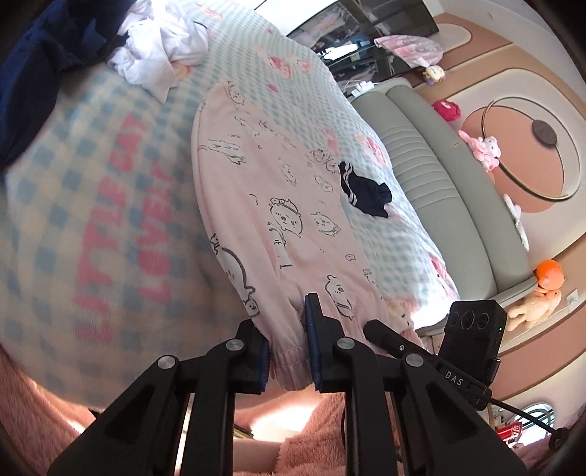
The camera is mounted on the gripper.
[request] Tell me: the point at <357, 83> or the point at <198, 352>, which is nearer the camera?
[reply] The point at <198, 352>.
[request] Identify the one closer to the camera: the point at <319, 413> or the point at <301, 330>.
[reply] The point at <301, 330>.
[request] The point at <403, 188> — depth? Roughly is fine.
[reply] Roughly 923 mm.
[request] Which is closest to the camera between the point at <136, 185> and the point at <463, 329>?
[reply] The point at <136, 185>.
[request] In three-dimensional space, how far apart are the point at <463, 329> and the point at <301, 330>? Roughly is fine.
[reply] Roughly 211 mm.
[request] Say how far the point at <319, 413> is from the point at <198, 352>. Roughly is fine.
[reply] Roughly 271 mm.
